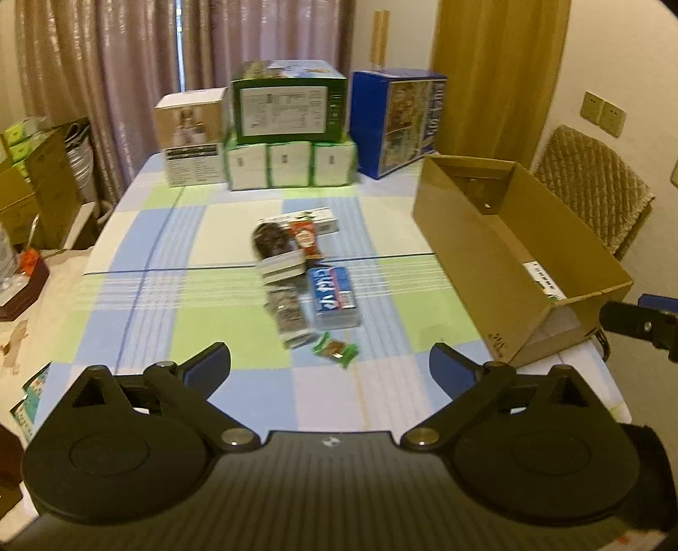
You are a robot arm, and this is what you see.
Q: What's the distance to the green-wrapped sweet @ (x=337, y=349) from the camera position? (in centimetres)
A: around 34.7 centimetres
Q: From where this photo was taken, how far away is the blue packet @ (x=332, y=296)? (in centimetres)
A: around 38.2 centimetres
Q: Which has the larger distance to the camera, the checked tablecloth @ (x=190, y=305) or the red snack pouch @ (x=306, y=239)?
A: the red snack pouch
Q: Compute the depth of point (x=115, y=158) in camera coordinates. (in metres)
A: around 1.318 metres
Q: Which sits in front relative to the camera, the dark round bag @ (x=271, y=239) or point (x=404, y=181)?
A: the dark round bag @ (x=271, y=239)
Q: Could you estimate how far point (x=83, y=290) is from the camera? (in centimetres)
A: around 38.7 centimetres
